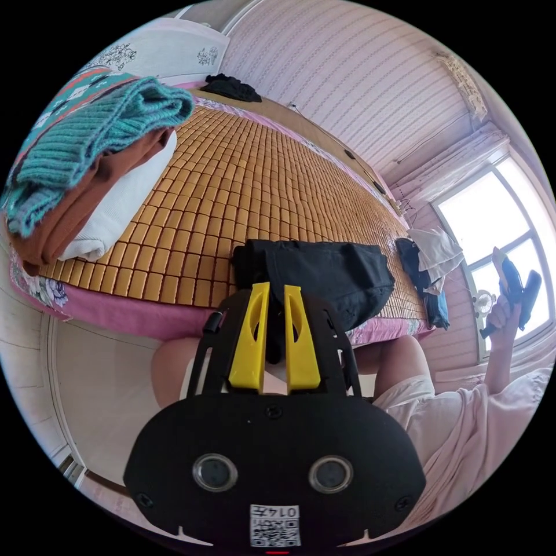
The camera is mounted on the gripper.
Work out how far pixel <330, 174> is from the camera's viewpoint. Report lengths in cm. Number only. 81.2
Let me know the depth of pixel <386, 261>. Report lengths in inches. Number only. 25.8
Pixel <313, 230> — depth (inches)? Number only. 19.2
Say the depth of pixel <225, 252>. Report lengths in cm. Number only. 31.7
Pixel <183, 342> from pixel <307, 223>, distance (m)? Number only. 0.459
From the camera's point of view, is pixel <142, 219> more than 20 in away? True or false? False
